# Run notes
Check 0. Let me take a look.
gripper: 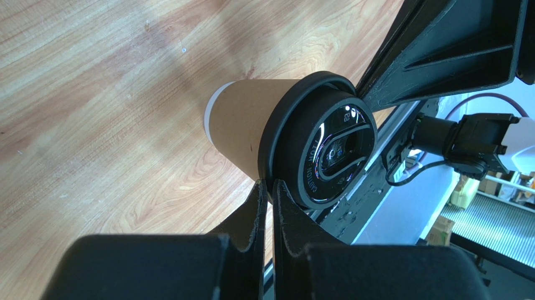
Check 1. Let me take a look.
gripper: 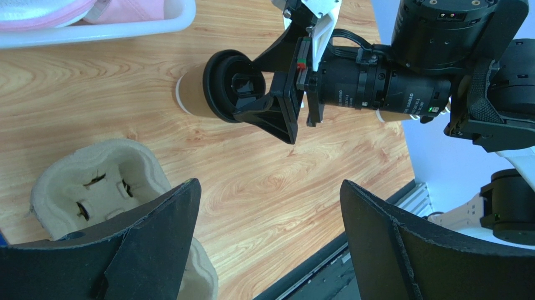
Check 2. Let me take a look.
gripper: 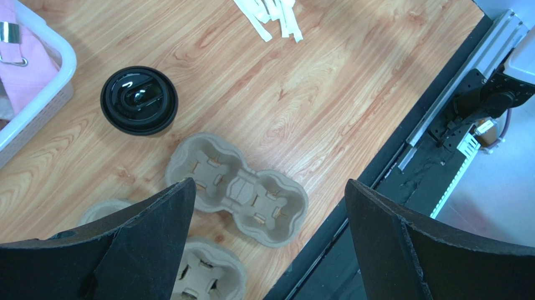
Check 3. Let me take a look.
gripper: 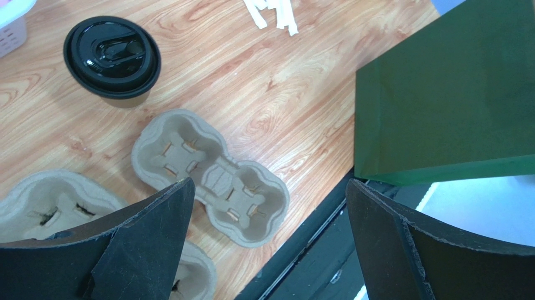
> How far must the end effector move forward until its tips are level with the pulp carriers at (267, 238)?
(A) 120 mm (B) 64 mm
B
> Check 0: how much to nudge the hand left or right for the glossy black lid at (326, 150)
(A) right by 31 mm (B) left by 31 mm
A
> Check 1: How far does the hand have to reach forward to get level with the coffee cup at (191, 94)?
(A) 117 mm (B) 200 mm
B
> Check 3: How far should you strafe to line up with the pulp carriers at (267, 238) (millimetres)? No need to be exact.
left by 5 mm
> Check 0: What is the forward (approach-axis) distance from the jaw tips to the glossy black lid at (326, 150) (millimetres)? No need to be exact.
14 mm
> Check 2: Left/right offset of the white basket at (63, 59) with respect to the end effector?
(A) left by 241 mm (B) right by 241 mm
A
